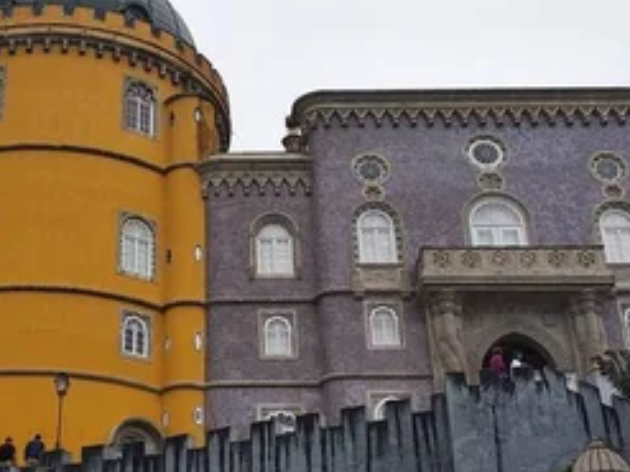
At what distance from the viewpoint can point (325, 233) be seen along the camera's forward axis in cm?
3231

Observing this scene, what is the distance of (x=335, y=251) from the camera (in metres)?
32.0

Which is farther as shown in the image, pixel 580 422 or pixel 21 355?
pixel 21 355

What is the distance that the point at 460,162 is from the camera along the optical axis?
33.6 m

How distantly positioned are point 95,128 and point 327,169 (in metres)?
6.15

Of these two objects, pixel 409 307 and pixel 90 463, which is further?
pixel 409 307

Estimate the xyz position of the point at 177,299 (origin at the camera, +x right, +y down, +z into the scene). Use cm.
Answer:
(-344, 159, 3138)

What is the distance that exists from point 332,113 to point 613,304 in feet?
28.2

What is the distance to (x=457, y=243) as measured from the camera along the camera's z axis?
3256 cm

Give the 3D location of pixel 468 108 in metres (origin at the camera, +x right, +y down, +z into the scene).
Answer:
(4.03, -3.40, 34.10)

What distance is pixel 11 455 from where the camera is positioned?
25656 mm

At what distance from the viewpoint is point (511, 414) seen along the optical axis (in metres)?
22.0

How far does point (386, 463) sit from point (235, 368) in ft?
29.9

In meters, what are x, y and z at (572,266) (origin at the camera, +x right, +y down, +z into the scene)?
(6.13, 0.73, 31.12)

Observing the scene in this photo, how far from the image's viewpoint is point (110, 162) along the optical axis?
105 feet

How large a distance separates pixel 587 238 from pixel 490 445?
12213mm

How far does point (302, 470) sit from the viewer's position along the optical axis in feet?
73.8

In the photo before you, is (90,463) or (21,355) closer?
(90,463)

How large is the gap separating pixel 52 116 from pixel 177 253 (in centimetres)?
480

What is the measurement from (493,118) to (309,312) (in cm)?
737

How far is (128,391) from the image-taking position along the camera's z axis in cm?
2980
